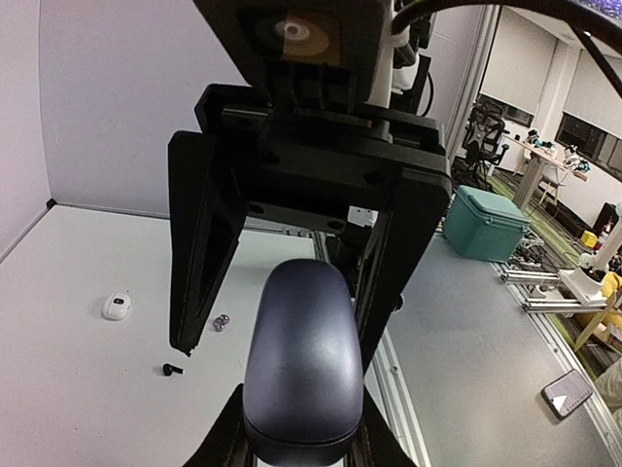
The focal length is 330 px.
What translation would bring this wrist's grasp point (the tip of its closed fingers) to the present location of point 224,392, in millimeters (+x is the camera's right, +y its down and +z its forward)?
(-113, 187, 338)

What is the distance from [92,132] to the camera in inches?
26.68

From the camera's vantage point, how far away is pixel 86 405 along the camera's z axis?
350 millimetres

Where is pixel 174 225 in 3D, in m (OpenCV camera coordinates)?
(-0.046, -0.001, 0.113)

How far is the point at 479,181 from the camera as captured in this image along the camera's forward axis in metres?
4.022

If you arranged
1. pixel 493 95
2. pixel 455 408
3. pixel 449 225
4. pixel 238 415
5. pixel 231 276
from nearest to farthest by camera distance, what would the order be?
pixel 238 415, pixel 455 408, pixel 231 276, pixel 449 225, pixel 493 95

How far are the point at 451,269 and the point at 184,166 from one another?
828 millimetres

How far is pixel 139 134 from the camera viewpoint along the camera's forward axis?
70.2 centimetres

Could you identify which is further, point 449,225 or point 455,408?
point 449,225

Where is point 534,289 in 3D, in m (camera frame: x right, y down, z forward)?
(0.666, 0.177, 0.778)

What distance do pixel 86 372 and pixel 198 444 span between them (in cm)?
20.4

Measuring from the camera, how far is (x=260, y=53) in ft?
0.241

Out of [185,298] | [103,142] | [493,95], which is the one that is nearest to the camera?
[185,298]

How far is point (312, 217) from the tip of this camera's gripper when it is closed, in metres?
0.084

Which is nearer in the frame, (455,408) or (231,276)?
(455,408)

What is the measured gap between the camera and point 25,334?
40.5 centimetres

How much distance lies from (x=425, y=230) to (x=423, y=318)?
593 mm

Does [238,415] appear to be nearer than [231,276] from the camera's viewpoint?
Yes

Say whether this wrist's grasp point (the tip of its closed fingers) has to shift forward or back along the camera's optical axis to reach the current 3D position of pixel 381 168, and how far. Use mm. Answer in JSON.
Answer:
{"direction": "forward", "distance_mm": 19}

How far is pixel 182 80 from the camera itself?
0.648 m

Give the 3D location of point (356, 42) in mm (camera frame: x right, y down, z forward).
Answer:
(11, -39, 62)

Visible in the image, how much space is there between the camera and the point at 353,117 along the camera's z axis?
0.117m

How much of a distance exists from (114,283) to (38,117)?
1.614ft

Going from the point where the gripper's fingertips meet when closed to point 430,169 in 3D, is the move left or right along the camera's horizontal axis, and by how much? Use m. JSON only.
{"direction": "right", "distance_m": 0.045}

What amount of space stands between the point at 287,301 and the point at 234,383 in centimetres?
43.3

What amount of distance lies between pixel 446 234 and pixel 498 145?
3845mm

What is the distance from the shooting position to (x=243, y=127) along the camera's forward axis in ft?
0.423
